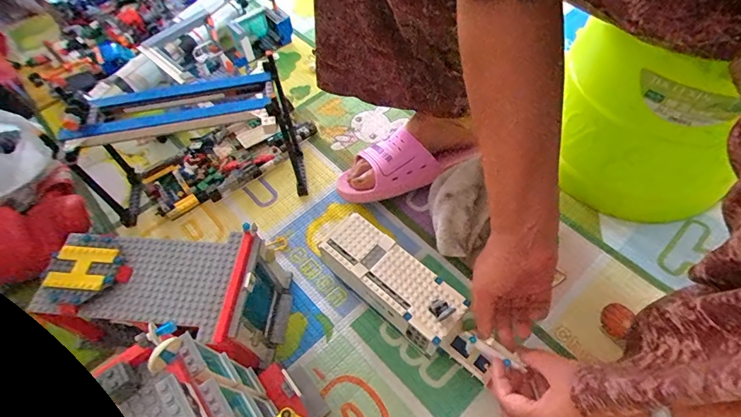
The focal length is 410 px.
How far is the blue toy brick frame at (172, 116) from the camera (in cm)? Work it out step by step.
Endpoints: (61, 131), (272, 95)
Actual size ≈ 27.0 cm
Size in pixels = sqrt((272 - 61)^2 + (131 - 95)^2) = 214 px
Distance from the camera = focal length * actual size / size in pixels = 410 * 27.0 / 214 = 51.7 cm
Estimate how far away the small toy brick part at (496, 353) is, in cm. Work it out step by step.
Endpoints: (467, 338), (525, 370)
Actual size ≈ 7.0 cm
Size in pixels = sqrt((525 - 467)^2 + (370 - 338)^2) = 66 px
Distance from the camera = focal length * actual size / size in pixels = 410 * 7.0 / 66 = 43.5 cm
